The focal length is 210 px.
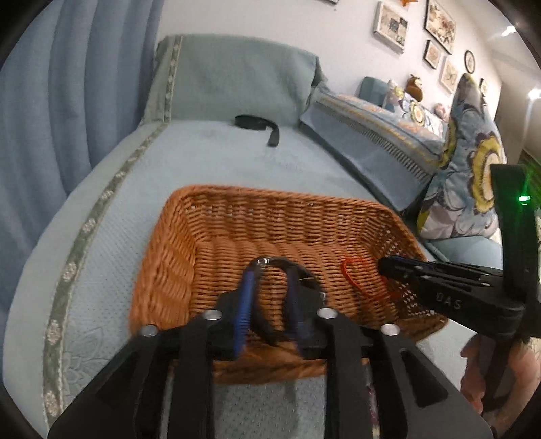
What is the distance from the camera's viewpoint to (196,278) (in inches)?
7.62

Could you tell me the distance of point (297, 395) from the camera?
0.131 m

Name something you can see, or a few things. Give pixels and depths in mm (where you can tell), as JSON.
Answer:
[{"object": "wall", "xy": [338, 40]}, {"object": "soft couch", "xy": [202, 162], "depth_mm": 438}, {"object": "plush toy", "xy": [414, 87], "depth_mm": 1014}]

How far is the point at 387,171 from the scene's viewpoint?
482mm

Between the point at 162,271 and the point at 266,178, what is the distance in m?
0.317

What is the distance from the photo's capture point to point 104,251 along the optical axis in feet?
0.658

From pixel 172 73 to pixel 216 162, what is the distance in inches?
26.27

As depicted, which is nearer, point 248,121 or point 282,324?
point 282,324

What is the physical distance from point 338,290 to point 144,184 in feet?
1.176

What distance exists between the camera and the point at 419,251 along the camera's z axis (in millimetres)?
209

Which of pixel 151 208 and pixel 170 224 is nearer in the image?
pixel 170 224

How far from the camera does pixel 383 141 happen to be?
19.94 inches

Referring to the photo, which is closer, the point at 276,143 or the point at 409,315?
the point at 409,315

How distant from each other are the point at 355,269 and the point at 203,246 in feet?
0.612

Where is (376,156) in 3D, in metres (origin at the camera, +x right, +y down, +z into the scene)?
(0.307, -0.195, 0.524)

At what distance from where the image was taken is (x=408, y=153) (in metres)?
0.431

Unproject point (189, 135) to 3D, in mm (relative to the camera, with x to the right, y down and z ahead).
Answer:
(-259, -281, 590)

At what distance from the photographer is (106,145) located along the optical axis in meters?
0.489
